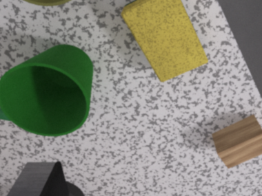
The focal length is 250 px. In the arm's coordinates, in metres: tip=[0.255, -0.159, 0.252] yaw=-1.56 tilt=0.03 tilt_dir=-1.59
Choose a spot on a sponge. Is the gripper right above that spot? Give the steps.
Sponge: pixel (164, 32)
Where the gripper would land: (169, 21)
Offset right in the image ≈ -0.005 m
Offset up in the image ≈ -0.012 m
Image right, in the arm's axes = (cos(yaw), sin(yaw)) = (cos(-1.56), sin(-1.56)) = (0.011, -1.000)
Image up, in the arm's axes = (-sin(yaw), cos(yaw)) = (1.000, 0.011)
Move = offset right * image right + offset up * image up = -0.005 * (0.011, -1.000) + (-0.012) * (1.000, 0.011) = (-0.012, 0.005) m
New position = tip + move = (0.255, -0.159) + (-0.012, 0.005) = (0.243, -0.154) m
Length of the move = sqrt((-0.012)^2 + 0.005^2) = 0.013 m
Lined up (within 0.02 m)? 0.013 < 0.02, so yes
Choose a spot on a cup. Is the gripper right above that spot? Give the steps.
Cup: pixel (48, 91)
Where the gripper would land: (169, 21)
Offset right in the image ≈ -0.145 m
Offset up in the image ≈ -0.091 m
Image right, in the arm's axes = (cos(yaw), sin(yaw)) = (cos(-1.56), sin(-1.56)) = (0.011, -1.000)
Image up, in the arm's axes = (-sin(yaw), cos(yaw)) = (1.000, 0.011)
Move = offset right * image right + offset up * image up = -0.145 * (0.011, -1.000) + (-0.091) * (1.000, 0.011) = (-0.093, 0.144) m
New position = tip + move = (0.255, -0.159) + (-0.093, 0.144) = (0.162, -0.015) m
Length of the move = sqrt((-0.093)^2 + 0.144^2) = 0.171 m
Lined up (within 0.02 m)? 0.171 >= 0.02, so no
